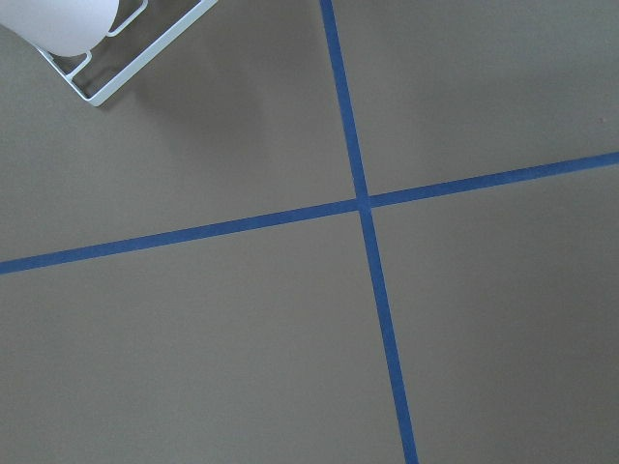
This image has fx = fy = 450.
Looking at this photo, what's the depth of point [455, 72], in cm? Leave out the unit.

36.6

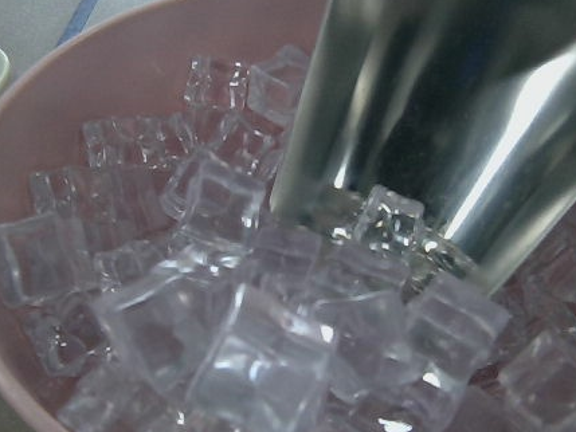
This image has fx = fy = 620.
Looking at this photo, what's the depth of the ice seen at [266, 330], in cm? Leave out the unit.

15.1

